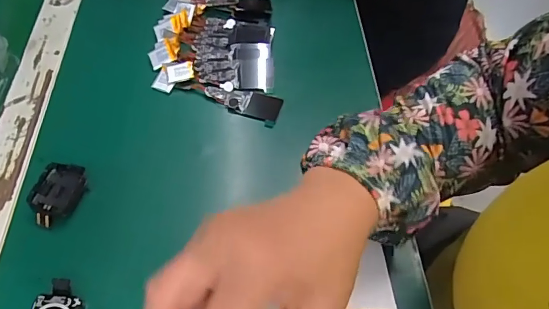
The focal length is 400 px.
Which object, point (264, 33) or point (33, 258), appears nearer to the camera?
point (33, 258)

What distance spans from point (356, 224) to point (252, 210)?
58 mm

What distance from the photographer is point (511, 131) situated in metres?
0.293

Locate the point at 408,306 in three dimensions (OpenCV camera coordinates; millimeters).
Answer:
(88, 102, 278)

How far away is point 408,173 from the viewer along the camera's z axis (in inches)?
9.84

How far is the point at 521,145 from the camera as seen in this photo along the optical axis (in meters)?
0.299

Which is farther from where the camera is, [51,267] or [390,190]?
[51,267]

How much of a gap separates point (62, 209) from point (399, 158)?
0.242 metres

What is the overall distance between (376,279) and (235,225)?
0.123 meters

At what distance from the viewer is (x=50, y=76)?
370 millimetres

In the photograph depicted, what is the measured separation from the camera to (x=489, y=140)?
0.291 metres

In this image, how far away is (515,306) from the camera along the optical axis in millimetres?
205

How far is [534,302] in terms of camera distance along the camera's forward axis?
19.8cm

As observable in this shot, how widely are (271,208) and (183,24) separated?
0.255 m

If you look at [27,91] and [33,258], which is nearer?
[33,258]

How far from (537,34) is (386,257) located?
0.174 metres

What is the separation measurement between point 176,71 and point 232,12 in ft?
0.346

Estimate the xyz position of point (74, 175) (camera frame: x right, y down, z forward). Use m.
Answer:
(-0.158, 0.017, 0.303)

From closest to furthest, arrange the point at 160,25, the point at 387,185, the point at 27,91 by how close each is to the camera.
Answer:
1. the point at 387,185
2. the point at 27,91
3. the point at 160,25

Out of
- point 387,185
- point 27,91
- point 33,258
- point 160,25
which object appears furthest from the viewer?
point 160,25

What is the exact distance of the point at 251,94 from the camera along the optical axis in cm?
37.1

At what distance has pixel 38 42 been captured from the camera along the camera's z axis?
15.51 inches

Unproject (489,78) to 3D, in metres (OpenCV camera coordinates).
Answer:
(0.147, -0.052, 0.303)
